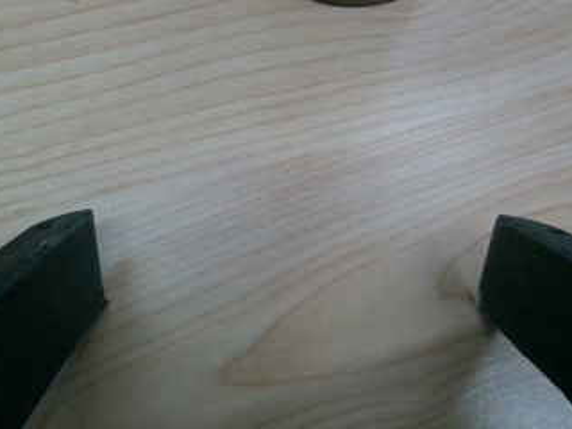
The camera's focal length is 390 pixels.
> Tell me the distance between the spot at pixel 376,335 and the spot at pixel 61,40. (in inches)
Roughly 5.4 in.
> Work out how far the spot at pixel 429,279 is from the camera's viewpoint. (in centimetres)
Maybe 10.2 cm.
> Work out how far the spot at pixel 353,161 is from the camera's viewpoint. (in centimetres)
Roughly 11.5 cm.
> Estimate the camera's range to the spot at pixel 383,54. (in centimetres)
That's 13.5 cm.
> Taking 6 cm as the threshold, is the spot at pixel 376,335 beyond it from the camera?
Yes
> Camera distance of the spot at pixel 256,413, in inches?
3.4 in, roughly.
